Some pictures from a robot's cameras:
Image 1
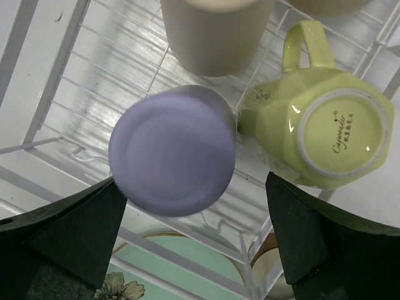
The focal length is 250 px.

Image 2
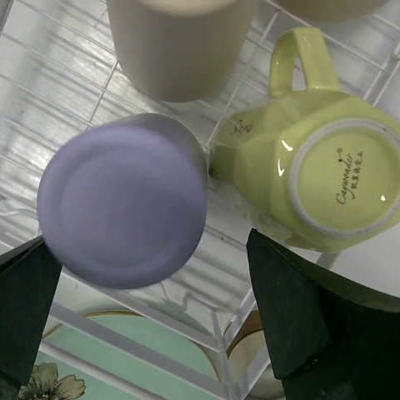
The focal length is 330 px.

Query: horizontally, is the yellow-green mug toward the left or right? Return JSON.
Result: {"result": "right"}
